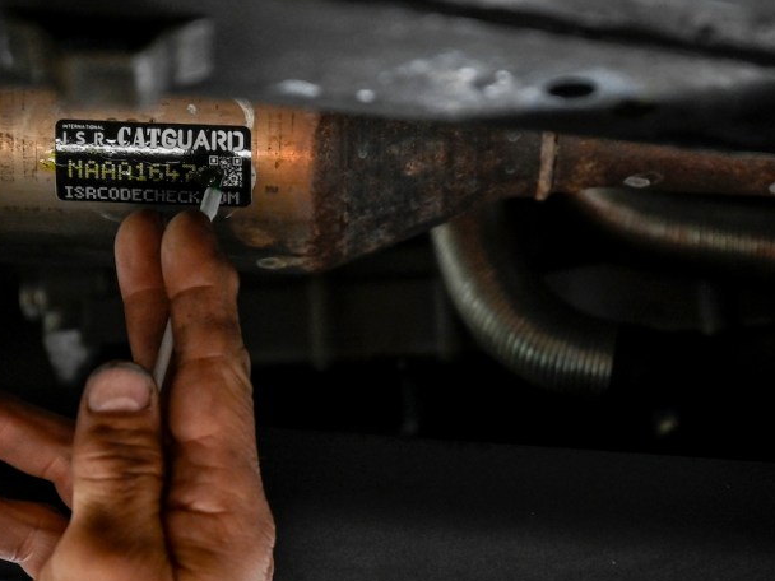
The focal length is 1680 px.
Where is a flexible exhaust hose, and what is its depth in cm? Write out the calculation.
Location: (520, 306)
Edges: (441, 224), (599, 393)
Apparent size = sqrt((599 - 441)^2 + (393 - 224)^2) = 231 px
Actual size ≈ 8.2 cm
Distance from the camera = focal length * actual size / apparent size = 1680 * 8.2 / 231 = 59.6 cm
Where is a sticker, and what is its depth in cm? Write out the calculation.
Location: (151, 161)
Edges: (54, 158), (250, 163)
Apparent size = sqrt((250 - 54)^2 + (163 - 158)^2) = 196 px
Actual size ≈ 5.8 cm
Distance from the camera = focal length * actual size / apparent size = 1680 * 5.8 / 196 = 49.7 cm
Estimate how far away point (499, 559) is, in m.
0.50
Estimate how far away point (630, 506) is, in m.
0.51
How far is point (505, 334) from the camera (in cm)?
59.7
